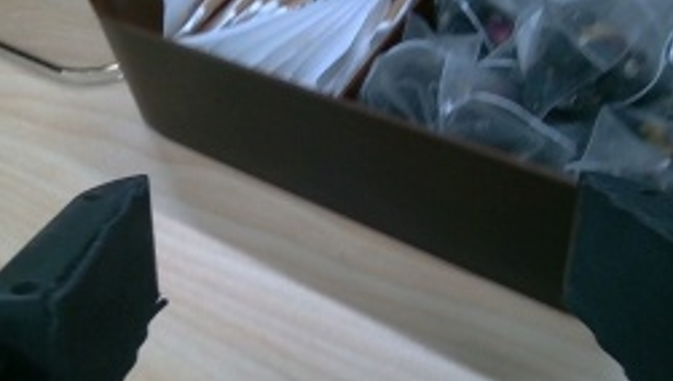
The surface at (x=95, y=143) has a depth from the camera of 0.256 metres.
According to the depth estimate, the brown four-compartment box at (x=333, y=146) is 0.193 metres from the camera.
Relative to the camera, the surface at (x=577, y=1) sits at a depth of 0.183 metres.
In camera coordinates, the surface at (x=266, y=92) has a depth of 0.191 metres.
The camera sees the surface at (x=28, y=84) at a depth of 0.286 metres.
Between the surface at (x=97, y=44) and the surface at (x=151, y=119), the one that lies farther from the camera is the surface at (x=97, y=44).
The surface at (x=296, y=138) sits 0.201 metres from the camera.
